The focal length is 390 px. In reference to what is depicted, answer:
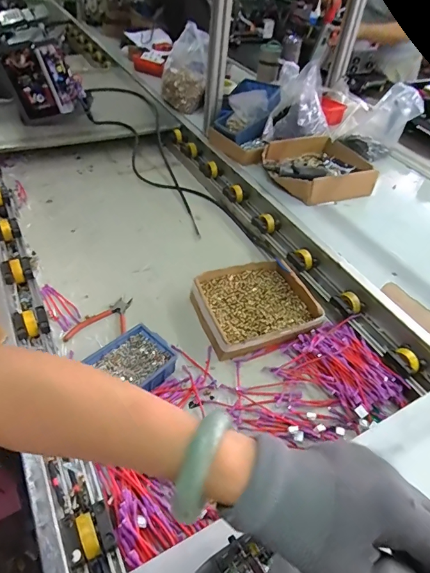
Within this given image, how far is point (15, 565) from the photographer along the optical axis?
3.058 ft

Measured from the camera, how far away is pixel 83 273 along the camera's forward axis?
84.9 cm

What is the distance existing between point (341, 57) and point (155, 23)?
85.3cm

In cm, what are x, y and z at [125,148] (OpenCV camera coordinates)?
(-26.7, -41.5, 118.0)

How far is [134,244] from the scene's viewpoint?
90.6 cm

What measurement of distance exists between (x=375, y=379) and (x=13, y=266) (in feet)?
2.31

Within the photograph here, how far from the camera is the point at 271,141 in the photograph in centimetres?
106.7

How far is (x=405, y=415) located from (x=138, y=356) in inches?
16.64

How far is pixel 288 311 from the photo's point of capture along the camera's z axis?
2.532ft

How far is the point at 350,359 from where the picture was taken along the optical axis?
0.69 m

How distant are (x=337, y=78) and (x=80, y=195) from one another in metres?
0.87

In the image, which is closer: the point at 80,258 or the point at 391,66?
the point at 80,258

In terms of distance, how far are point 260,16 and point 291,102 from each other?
124.4 centimetres

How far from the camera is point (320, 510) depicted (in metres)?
0.22

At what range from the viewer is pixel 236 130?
111.8 centimetres

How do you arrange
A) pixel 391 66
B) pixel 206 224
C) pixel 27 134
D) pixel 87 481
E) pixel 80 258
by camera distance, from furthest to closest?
pixel 391 66 → pixel 27 134 → pixel 206 224 → pixel 80 258 → pixel 87 481

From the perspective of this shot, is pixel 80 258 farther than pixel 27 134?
No

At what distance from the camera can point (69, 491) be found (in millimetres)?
500

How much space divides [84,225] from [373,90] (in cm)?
146.5

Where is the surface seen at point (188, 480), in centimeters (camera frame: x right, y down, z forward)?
(-1.6, 11.5, 23.4)

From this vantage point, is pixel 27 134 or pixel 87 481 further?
pixel 27 134

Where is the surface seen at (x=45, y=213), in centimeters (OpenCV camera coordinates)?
(-43.4, -18.8, 101.2)

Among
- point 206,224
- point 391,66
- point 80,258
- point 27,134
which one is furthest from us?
point 391,66
